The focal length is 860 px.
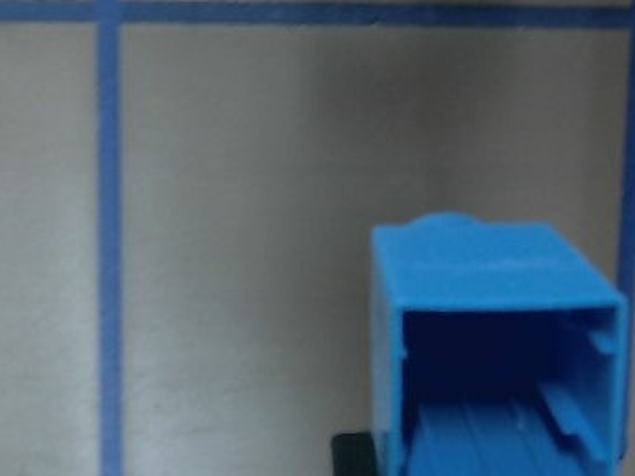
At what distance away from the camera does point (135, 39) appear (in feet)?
1.23

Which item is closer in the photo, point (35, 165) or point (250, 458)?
point (35, 165)

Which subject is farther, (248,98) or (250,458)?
(250,458)

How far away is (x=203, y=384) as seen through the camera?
0.40m

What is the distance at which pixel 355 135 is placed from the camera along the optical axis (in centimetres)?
38.7

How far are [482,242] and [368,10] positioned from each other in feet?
0.84

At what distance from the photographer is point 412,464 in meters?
0.15

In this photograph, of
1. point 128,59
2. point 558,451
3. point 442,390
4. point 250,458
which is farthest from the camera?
point 250,458

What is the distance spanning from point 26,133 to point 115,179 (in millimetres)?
43

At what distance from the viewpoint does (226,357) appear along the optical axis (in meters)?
0.40

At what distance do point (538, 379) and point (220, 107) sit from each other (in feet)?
0.83

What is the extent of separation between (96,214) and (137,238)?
21 mm

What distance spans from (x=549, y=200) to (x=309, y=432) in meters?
0.16

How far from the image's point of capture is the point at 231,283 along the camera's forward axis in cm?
39.6

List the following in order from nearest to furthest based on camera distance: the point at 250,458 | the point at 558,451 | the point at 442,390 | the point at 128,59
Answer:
1. the point at 558,451
2. the point at 442,390
3. the point at 128,59
4. the point at 250,458

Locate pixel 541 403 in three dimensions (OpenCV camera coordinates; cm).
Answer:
(4.0, 2.9, 15.3)

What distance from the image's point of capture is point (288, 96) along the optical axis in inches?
15.05

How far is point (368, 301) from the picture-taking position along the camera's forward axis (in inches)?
15.79

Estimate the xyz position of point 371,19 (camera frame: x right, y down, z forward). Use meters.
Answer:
(0.024, -0.098, 0.378)

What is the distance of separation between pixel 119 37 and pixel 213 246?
102 millimetres

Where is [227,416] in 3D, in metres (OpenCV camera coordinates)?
(-0.042, 0.083, 0.407)

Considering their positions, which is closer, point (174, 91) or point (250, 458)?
point (174, 91)

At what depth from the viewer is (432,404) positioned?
158 mm
